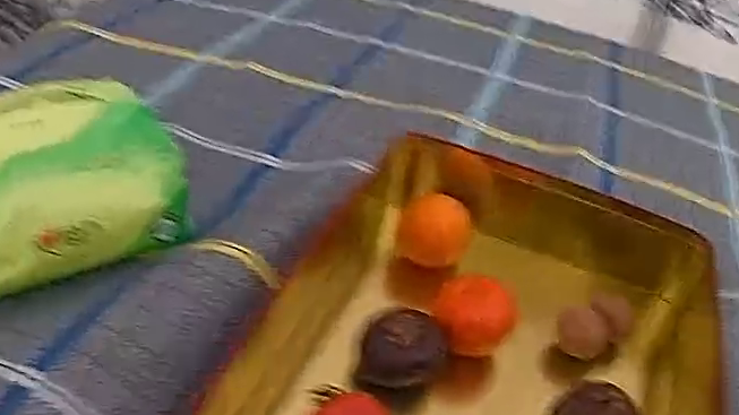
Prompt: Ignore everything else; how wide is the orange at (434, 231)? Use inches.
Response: 1.4 in

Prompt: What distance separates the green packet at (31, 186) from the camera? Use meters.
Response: 0.284 m

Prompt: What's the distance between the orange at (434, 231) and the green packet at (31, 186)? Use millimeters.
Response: 190 mm

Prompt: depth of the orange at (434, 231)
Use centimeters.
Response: 33.8 cm

